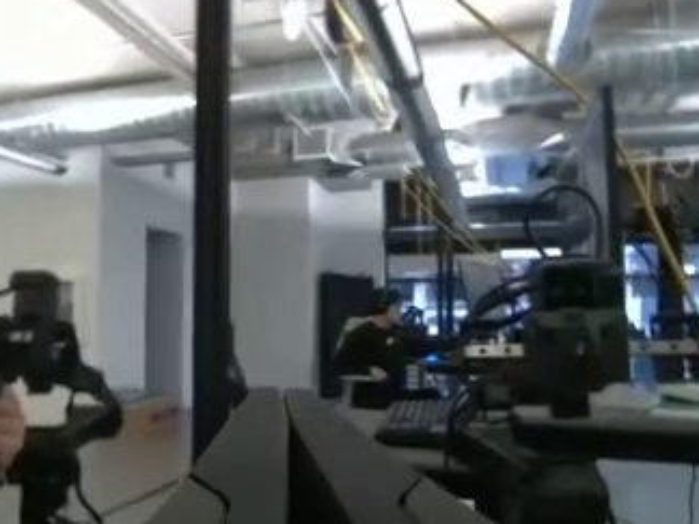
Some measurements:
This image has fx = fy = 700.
<question>I'd like to know the distance between the point at column 594, row 238 and the point at column 553, row 341. Give it in cm. A rough figure will do.</question>
<answer>Around 64 centimeters, point to point.</answer>
<question>How far back from the lens is the point at column 106, row 205 (cm)? A rough figure will do.</question>
<answer>Looks like 577 centimeters.</answer>
<question>In this picture, how far from the camera is the point at column 208, row 117 (cm)? A rough figure will do.</question>
<answer>The depth is 81 centimeters.</answer>
<question>Tell me how far into the scene the point at column 594, row 238 sits, measured from the camera. Give it in cm. A rough figure will do.</question>
<answer>The camera is 118 centimeters from the point at column 594, row 238.</answer>
<question>Work out how far the point at column 201, row 391 is from the camera's viewpoint. Give it in cm. A rough figure will do.</question>
<answer>Roughly 78 centimeters.</answer>
